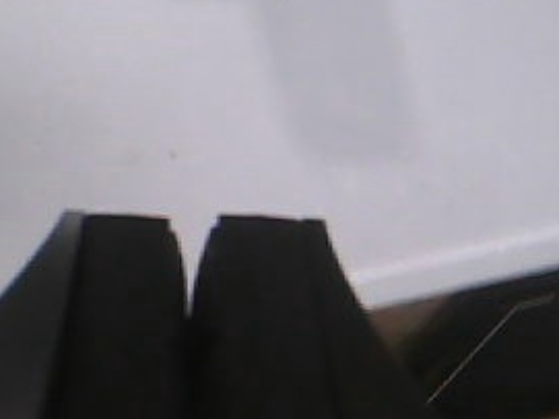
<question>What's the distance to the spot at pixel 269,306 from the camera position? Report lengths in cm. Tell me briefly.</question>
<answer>Approximately 9.8 centimeters.</answer>
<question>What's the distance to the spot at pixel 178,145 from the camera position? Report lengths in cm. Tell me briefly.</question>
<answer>Approximately 30.2 centimeters.</answer>
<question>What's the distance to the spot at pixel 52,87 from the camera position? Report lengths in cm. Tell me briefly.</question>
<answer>Approximately 30.4 centimeters.</answer>
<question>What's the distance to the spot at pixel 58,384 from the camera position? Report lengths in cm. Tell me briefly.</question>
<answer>Approximately 8.5 centimeters.</answer>
